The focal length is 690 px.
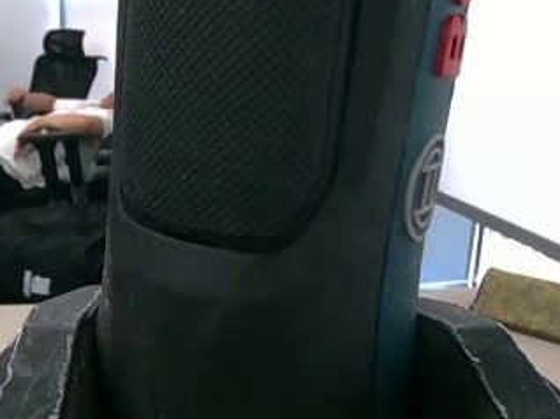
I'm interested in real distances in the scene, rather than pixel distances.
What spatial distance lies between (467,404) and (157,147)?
0.134 ft

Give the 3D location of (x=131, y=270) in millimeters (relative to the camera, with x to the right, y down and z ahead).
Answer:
(-15, 6, 69)

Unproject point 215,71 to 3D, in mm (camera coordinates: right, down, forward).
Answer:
(-6, -12, 62)

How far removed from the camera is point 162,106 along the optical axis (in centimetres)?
6.4

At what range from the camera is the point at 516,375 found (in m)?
0.07

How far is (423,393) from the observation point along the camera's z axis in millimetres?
82

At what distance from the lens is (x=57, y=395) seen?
6.4cm

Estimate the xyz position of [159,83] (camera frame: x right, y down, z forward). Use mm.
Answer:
(-11, -12, 64)

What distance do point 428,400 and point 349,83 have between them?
39 millimetres

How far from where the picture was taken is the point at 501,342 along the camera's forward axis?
77mm

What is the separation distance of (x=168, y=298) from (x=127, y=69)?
2.3cm

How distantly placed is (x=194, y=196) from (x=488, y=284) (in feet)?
2.17

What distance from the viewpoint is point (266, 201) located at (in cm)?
6.4

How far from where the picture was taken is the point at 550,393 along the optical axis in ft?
0.23

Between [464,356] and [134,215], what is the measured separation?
38 millimetres

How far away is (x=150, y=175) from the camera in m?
0.07

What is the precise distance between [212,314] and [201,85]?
0.02 meters

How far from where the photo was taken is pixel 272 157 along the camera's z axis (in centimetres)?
6.3
